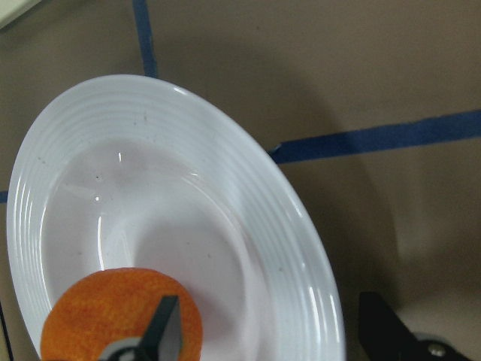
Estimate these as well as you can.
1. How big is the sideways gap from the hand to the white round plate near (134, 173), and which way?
left by 2.8 inches
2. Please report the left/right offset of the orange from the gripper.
left by 2.8 inches
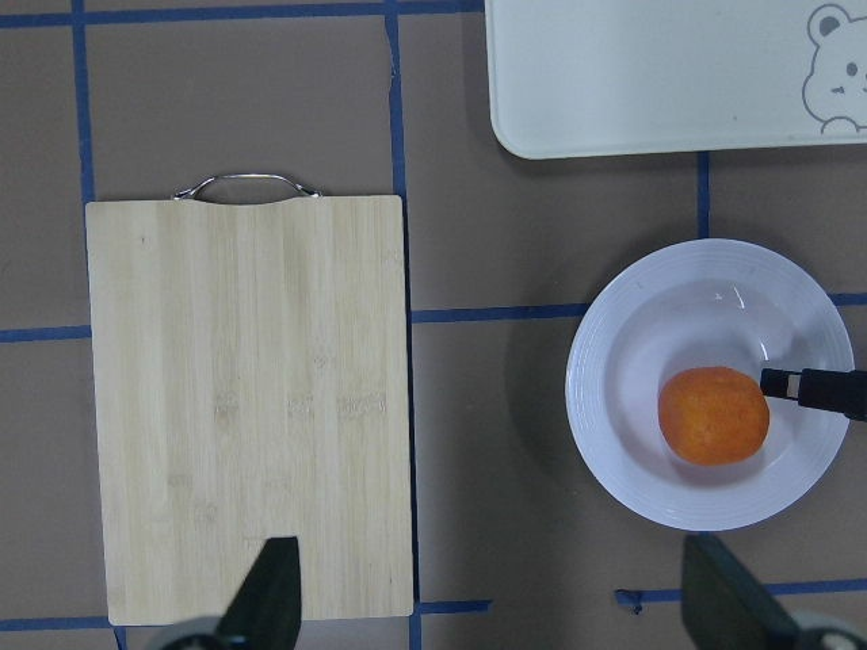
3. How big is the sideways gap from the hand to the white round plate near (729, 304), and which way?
right by 8.4 inches
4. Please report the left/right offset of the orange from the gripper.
right by 7.2 inches
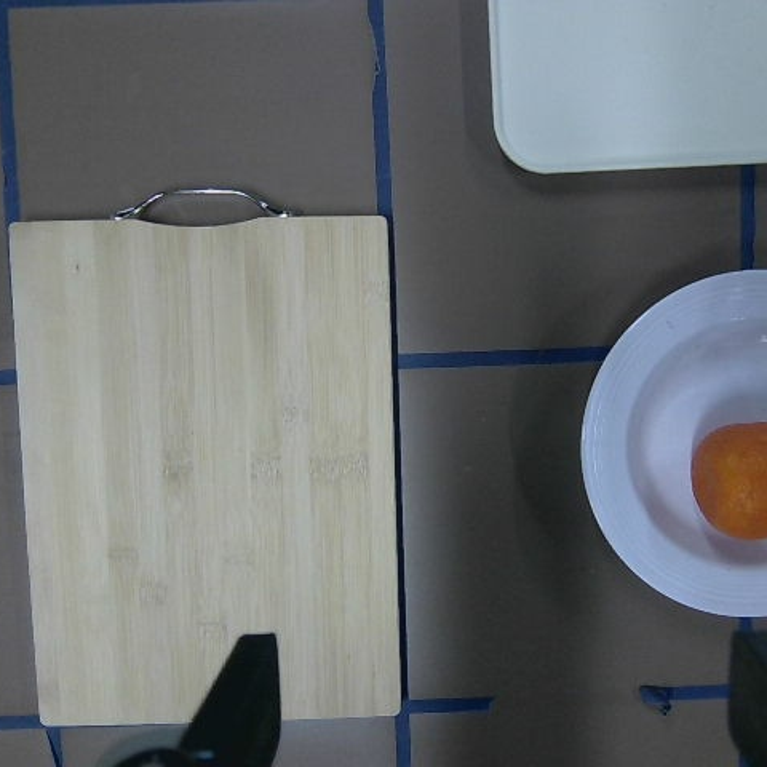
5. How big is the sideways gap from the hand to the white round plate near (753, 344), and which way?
right by 7.5 inches
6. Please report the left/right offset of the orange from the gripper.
right by 6.9 inches
